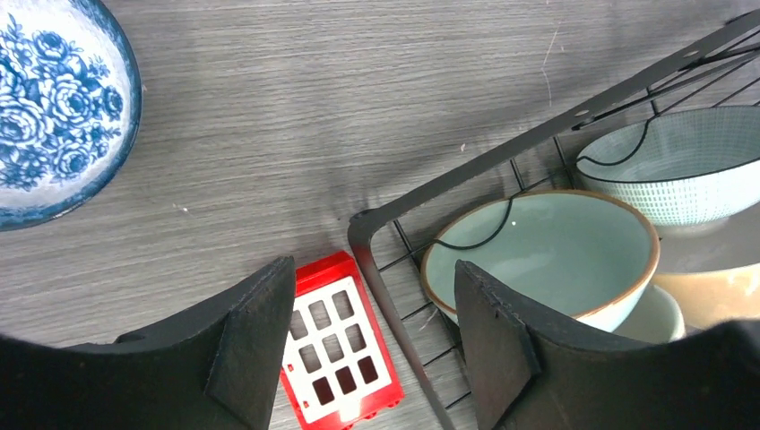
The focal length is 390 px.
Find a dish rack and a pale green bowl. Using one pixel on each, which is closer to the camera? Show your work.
Dish rack: at (677, 93), depth ≈ 31.0 cm
Pale green bowl: at (574, 250), depth ≈ 21.9 cm
Depths: 21.9 < 31.0
Answer: pale green bowl
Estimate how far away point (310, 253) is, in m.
0.250
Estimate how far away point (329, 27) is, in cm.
24.2
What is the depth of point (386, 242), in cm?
26.2
